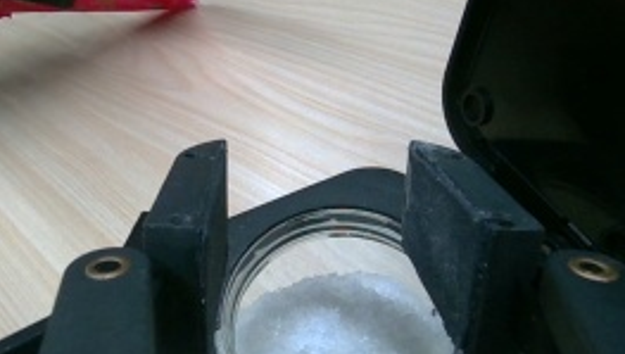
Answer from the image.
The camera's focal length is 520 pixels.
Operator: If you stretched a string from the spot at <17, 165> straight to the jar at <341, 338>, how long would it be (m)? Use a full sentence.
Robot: Going straight from the spot at <17, 165> to the jar at <341, 338> covers 0.246 m.
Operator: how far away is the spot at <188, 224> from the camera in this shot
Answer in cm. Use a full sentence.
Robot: Seen from the camera, the spot at <188, 224> lies at a depth of 7.2 cm.
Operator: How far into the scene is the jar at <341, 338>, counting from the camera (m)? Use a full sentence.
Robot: The camera is separated from the jar at <341, 338> by 0.143 m.
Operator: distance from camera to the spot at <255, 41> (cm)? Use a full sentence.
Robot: The distance from the camera to the spot at <255, 41> is 35.6 cm.
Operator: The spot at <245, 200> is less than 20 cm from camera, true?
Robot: No.
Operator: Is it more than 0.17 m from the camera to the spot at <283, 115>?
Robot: Yes.
